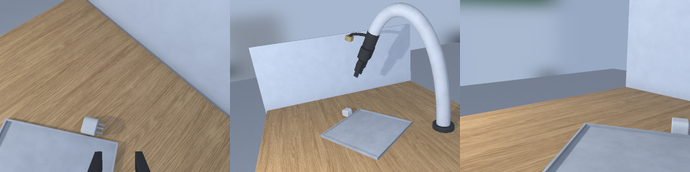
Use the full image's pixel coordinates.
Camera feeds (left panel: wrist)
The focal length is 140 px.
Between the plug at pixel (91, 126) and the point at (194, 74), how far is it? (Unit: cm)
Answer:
I get 33.4 centimeters.
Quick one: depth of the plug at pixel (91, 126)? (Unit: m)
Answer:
It's about 0.340 meters away.
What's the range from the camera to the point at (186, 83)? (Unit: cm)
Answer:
Its depth is about 43.6 centimeters.
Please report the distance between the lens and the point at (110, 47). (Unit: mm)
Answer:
Maybe 474 millimeters.
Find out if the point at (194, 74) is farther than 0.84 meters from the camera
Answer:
no
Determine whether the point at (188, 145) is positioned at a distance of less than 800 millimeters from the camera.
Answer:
yes
